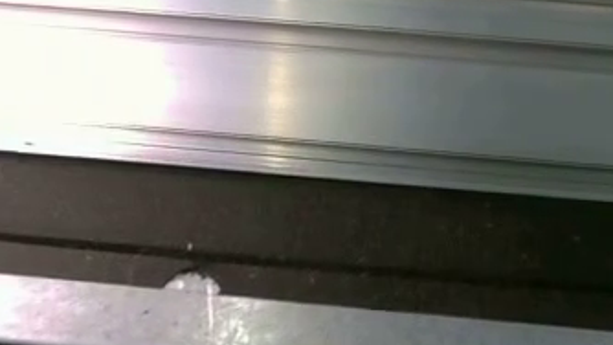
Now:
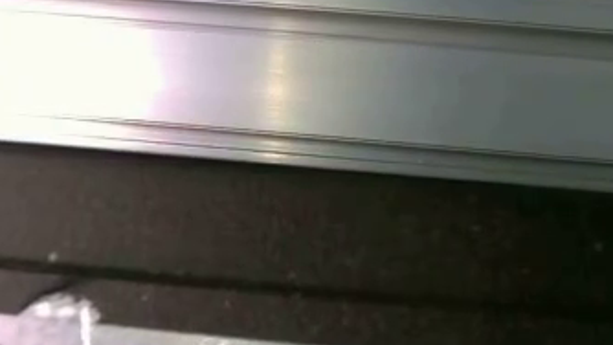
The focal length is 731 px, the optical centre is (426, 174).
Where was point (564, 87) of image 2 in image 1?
[559, 96]
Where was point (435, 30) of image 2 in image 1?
[441, 44]
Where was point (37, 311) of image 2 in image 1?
[175, 285]
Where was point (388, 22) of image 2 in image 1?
[397, 37]
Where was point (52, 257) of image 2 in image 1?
[185, 247]
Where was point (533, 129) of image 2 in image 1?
[530, 135]
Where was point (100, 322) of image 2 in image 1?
[220, 293]
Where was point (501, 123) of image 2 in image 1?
[502, 130]
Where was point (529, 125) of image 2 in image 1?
[527, 131]
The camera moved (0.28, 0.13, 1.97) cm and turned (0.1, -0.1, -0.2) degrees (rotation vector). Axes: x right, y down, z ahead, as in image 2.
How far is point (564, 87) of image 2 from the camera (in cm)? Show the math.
Same point in image 1: (559, 96)
Lens distortion: small
Without the rotation = (559, 96) rotated by (-0.1, 0.1, 0.2) degrees = (561, 98)
Parallax in y = 98 − 87 = 11 px
Pixels from centre = 98 − 174 = -76 px
Depth = (focal length × move down − pixels from centre × move ahead) ÷ parallax = (731 × 0.13 − (-76) × 1.97) ÷ 11 = (95.03 − (-149.72)) ÷ 11 = 244.75 ÷ 11 = 22.2 cm
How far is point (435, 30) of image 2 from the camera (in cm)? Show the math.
Same point in image 1: (441, 44)
Lens distortion: small
Without the rotation = (441, 44) rotated by (-0.1, 0.1, 0.2) degrees = (443, 45)
Parallax in y = 45 − 30 = 15 px
Pixels from centre = 45 − 174 = -129 px
Depth = (focal length × move down − pixels from centre × move ahead) ÷ parallax = (731 × 0.13 − (-129) × 1.97) ÷ 15 = (95.03 − (-254.13)) ÷ 15 = 349.16 ÷ 15 = 23.3 cm
